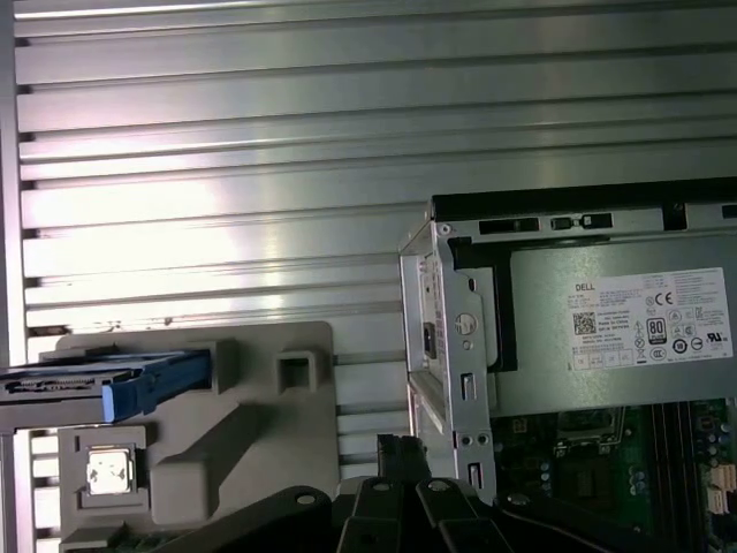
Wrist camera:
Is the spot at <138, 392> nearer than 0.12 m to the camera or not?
No
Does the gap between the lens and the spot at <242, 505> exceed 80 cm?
No
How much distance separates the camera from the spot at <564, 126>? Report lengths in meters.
0.378 m or so.
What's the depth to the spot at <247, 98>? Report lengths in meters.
Estimated at 0.373 m.
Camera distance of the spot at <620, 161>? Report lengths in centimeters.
Close to 37.8 cm.
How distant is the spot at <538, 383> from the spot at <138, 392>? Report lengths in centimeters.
Close to 18.8 cm.
